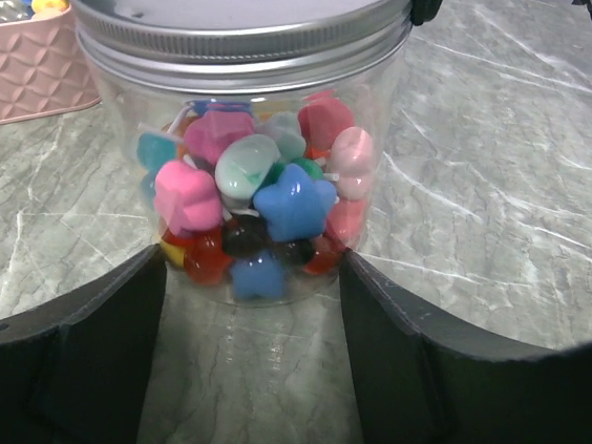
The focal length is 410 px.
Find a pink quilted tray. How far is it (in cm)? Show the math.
Pixel: (2, 72)
Edges: (0, 23), (18, 120)
Size in the image = sqrt((18 - 0)^2 + (120 - 23)^2) = 99 px
Real size ≈ 5.0 cm
Distance = focal length * real size / size in the image = 410 * 5.0 / 99 = 20.7 cm
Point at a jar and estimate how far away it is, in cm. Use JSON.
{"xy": [247, 75], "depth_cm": 7.1}
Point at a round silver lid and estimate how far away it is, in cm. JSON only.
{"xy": [161, 19], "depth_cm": 6.9}
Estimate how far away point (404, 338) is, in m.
0.080
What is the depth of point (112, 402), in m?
0.098
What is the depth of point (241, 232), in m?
0.108
